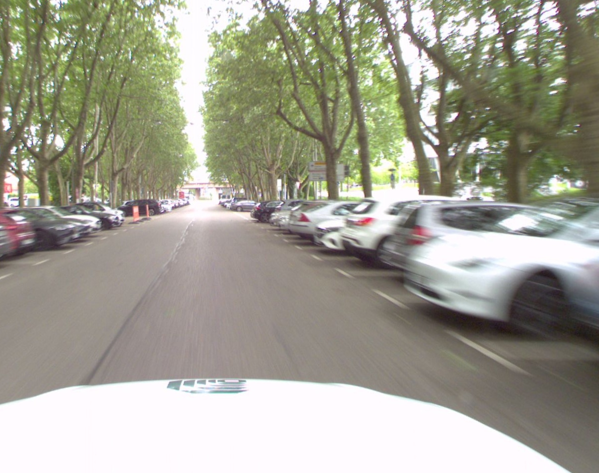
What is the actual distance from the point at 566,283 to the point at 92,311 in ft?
18.4

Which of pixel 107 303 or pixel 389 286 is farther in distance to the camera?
pixel 389 286

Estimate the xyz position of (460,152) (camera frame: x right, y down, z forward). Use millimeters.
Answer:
(9867, -5464, 33744)

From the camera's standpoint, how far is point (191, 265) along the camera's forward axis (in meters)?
10.5

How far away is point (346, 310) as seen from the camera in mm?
6665

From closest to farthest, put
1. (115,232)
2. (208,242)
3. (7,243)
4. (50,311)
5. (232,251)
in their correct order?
1. (50,311)
2. (7,243)
3. (232,251)
4. (208,242)
5. (115,232)

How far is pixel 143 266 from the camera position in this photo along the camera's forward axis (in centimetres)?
1037

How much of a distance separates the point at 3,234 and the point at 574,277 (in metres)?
10.9

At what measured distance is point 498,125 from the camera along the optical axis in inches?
1504

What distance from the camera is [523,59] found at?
1221 centimetres

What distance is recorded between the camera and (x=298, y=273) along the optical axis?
9.77 metres

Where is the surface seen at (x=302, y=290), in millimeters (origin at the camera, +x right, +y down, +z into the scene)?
(-50, 845, 7995)

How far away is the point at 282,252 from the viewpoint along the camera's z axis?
44.1 ft

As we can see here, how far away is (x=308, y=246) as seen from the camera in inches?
607

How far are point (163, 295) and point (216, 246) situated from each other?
7.93 meters

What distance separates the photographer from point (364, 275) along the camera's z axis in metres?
9.83

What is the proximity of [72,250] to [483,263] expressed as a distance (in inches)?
482

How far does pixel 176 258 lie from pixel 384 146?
45.1 m

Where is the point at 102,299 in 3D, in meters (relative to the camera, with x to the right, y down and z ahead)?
(-2.94, 0.95, 6.85)

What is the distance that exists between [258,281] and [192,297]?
185 cm

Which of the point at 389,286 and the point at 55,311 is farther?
the point at 389,286

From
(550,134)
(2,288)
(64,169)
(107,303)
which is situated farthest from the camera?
(64,169)

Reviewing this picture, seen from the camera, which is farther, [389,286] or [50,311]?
[389,286]
